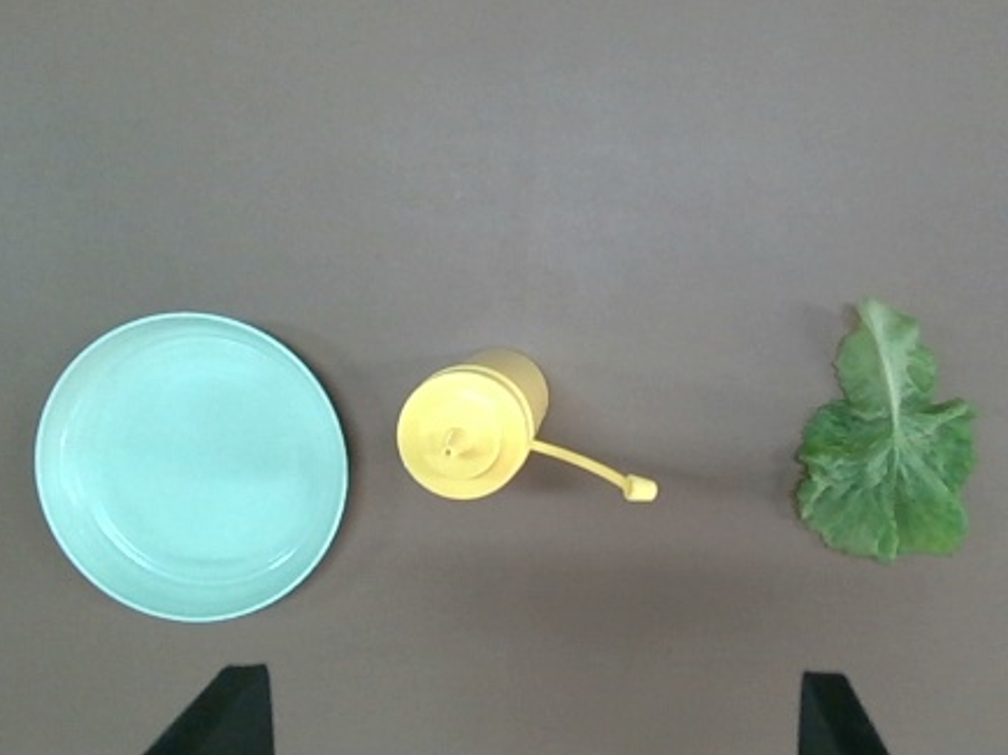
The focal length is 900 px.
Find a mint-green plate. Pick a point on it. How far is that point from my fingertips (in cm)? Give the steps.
Where the fingertips would meet: at (545, 693), depth ≈ 16.4 cm
Mint-green plate: at (193, 477), depth ≈ 58.6 cm
Ahead = object depth - fingertip depth = 58.6 - 16.4 = 42.2 cm
Right of the fingertips ≈ -25.8 cm
Down from the fingertips ≈ 1.3 cm
Straight-line distance = sqrt(ahead^2 + right^2 + down^2) = sqrt(42.2^2 + (-25.8)^2 + 1.3^2) = 49.5 cm
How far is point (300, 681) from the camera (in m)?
0.604
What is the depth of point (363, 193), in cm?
57.8
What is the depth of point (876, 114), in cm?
57.4
